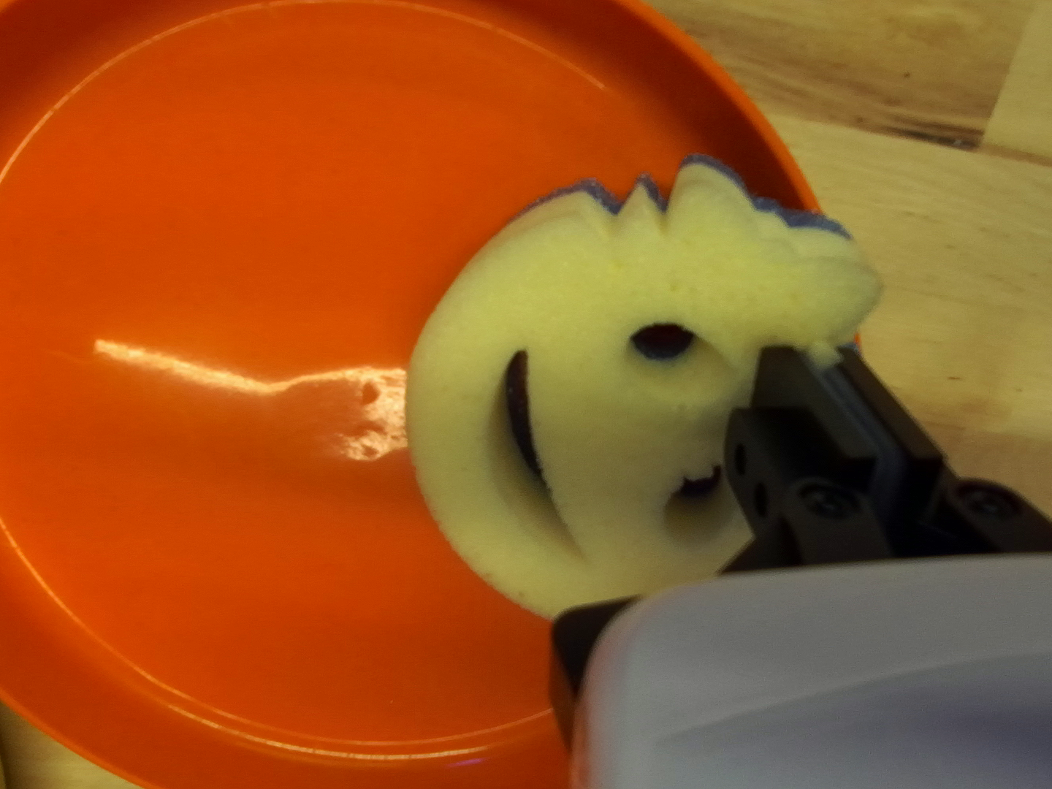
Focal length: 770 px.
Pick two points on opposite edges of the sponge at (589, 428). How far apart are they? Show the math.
Real size ≈ 10.5 cm
Edge pixels: (502, 593), (727, 167)
Size in pixels = sqrt((727 - 502)^2 + (593 - 167)^2) = 482 px
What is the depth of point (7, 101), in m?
0.173
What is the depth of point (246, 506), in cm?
22.1
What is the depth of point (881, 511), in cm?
11.8
